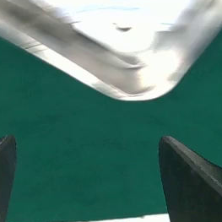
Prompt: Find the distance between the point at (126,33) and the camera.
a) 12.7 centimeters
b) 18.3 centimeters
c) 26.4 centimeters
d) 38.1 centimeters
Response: c

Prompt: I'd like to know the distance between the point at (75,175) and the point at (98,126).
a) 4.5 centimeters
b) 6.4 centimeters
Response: b

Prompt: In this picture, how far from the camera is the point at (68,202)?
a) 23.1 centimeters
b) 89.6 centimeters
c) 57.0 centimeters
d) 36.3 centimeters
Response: d

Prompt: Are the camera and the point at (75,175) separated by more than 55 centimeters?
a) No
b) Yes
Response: a

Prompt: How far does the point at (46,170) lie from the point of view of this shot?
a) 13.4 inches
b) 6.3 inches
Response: a

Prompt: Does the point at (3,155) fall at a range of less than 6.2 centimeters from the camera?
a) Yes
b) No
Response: b

